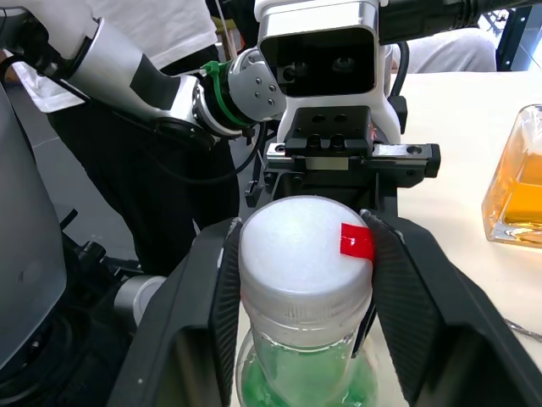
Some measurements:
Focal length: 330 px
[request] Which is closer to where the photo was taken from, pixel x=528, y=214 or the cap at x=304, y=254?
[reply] The cap at x=304, y=254
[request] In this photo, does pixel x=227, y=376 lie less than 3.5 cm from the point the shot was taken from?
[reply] No
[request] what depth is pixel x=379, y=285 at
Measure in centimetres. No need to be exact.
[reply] About 8 cm
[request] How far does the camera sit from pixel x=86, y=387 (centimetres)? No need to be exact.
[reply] About 36 cm
